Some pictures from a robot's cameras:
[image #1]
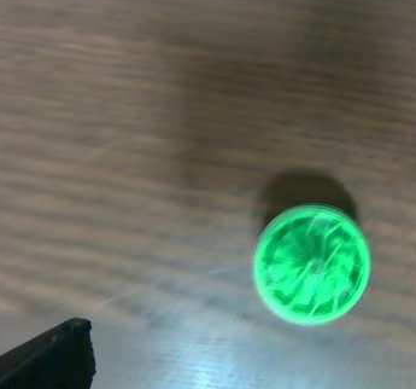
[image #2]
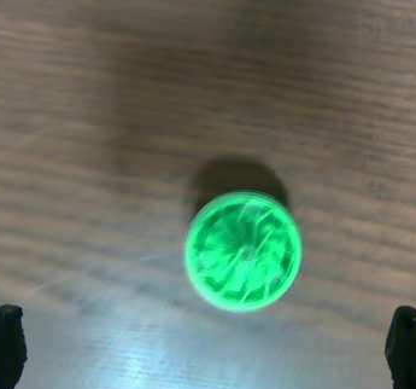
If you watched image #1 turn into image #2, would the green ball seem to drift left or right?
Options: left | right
left
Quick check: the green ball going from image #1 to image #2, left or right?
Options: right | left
left
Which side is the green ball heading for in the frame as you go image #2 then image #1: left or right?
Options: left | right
right
